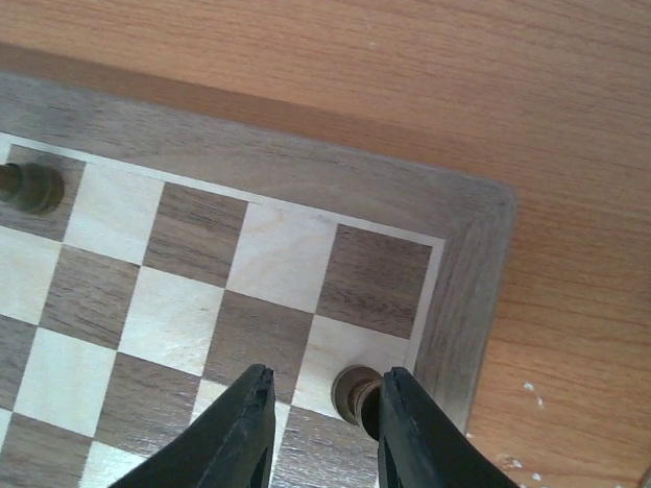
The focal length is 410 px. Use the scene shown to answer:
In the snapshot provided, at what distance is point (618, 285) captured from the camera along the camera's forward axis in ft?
0.48

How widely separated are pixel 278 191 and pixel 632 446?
15.1 centimetres

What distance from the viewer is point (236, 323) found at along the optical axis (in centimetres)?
13.3

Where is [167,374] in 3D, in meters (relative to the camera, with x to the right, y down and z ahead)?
(-0.052, 0.043, 0.134)

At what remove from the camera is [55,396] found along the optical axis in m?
0.14

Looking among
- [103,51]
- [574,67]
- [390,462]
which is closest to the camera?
[390,462]

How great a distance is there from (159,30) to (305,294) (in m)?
0.13

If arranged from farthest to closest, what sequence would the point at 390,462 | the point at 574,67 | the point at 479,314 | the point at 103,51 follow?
1. the point at 103,51
2. the point at 574,67
3. the point at 479,314
4. the point at 390,462

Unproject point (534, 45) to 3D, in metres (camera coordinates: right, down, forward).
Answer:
(0.080, -0.076, 0.155)

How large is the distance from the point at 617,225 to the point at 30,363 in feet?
0.70

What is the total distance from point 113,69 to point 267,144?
8.9 cm

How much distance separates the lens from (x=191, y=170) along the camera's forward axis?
0.455 ft

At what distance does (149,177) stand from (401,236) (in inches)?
3.45

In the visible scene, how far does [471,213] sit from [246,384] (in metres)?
0.09

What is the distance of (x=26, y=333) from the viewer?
0.14m

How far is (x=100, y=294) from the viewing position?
0.454ft

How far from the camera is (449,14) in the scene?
0.16 meters

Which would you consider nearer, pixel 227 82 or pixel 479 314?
pixel 479 314

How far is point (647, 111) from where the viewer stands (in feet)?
0.49

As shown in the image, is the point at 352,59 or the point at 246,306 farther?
the point at 352,59

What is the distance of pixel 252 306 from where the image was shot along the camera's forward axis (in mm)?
133

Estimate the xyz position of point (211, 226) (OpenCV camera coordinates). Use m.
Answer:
(-0.038, -0.006, 0.136)
